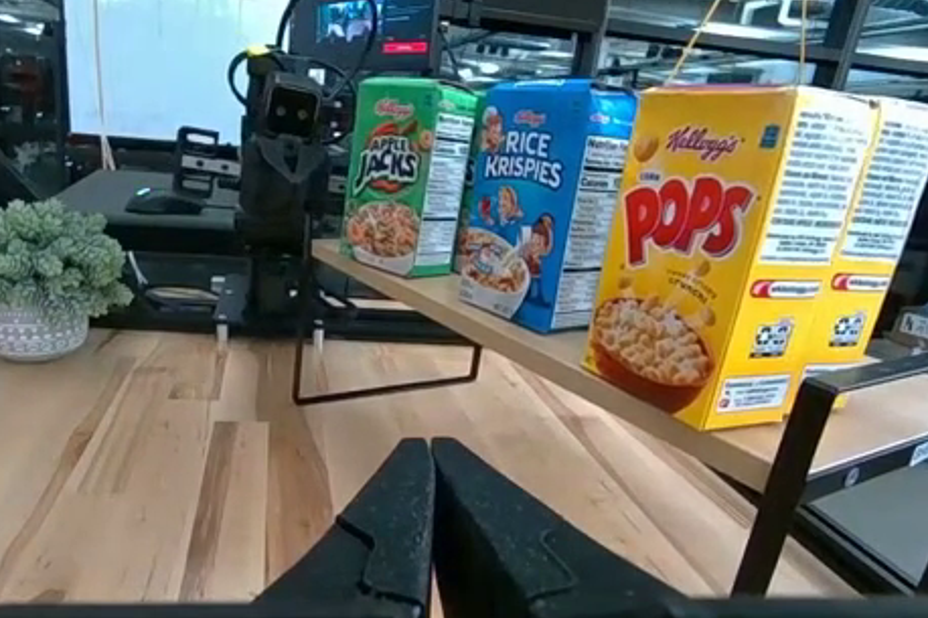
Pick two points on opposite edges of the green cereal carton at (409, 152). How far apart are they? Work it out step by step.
Actual span ≈ 11.9 cm
Opposite edges: (393, 269), (420, 79)
Span in the image = √((420 − 393)² + (269 − 79)²) = 192 px
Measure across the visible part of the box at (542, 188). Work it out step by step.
Actual span ≈ 12.1 cm
Opposite edges: (516, 320), (565, 80)
Span in the image = √((565 − 516)² + (320 − 80)²) = 245 px
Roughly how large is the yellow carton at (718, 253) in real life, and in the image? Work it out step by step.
Actual span ≈ 11.7 cm
Opposite edges: (672, 414), (766, 87)
Span in the image = √((766 − 672)² + (414 − 87)²) = 340 px
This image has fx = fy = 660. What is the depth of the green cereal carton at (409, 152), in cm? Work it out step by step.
Depth = focal length × actual span / span in the image = 660 × 11.9 / 192 = 40.9 cm
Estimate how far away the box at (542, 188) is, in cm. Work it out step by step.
Depth = focal length × actual span / span in the image = 660 × 12.1 / 245 = 32.6 cm
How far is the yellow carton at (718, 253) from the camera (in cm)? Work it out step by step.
Depth = focal length × actual span / span in the image = 660 × 11.7 / 340 = 22.7 cm
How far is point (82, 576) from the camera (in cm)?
35.2
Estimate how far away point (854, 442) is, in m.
0.248
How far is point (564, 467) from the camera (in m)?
0.526
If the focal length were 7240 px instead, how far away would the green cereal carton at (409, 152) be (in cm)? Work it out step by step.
Depth = focal length × actual span / span in the image = 7240 × 11.9 / 192 = 448.7 cm
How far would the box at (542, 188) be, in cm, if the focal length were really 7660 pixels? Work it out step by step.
Depth = focal length × actual span / span in the image = 7660 × 12.1 / 245 = 378.3 cm
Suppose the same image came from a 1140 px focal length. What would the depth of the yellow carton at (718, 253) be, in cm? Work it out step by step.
Depth = focal length × actual span / span in the image = 1140 × 11.7 / 340 = 39.2 cm
